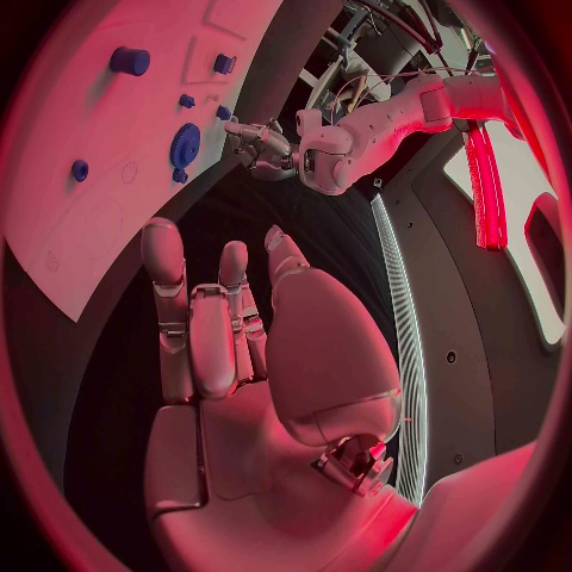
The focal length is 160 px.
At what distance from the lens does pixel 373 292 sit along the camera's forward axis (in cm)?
130.7

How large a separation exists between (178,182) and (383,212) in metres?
2.83

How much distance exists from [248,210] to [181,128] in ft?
2.30

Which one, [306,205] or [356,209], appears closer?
[306,205]

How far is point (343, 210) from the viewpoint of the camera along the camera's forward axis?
5.388ft

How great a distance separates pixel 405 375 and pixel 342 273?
0.88 m

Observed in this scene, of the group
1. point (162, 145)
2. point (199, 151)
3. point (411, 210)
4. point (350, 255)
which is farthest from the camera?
point (411, 210)

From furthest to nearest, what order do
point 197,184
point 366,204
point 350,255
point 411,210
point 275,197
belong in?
1. point 366,204
2. point 411,210
3. point 350,255
4. point 275,197
5. point 197,184

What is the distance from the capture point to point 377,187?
2395 mm

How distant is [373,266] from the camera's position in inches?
59.48

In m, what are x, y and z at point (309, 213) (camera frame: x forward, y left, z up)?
(1.205, -0.218, 0.457)

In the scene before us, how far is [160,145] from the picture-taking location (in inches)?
5.67

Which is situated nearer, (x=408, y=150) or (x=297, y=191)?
(x=297, y=191)

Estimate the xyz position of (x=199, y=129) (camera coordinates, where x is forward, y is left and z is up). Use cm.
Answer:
(20.1, 13.8, 21.3)

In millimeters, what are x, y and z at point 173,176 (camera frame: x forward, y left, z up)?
(207, 179, 145)

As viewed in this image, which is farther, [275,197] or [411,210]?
[411,210]

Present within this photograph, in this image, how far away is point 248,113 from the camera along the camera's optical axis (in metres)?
0.32

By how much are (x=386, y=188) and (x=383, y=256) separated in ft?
4.47

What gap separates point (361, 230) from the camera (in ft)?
5.61

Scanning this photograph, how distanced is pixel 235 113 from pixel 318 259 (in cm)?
86.1

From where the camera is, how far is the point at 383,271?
1627 millimetres

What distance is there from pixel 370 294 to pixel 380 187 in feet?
7.00

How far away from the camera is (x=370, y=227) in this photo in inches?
77.11
